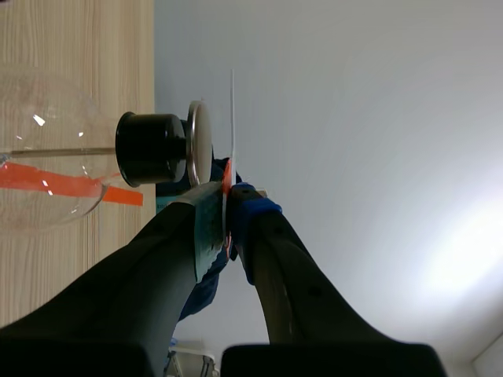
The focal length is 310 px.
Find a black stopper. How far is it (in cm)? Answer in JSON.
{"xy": [151, 145], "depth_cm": 14.7}
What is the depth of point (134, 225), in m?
0.44
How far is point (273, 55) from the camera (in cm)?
91.6
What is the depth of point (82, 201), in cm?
31.4
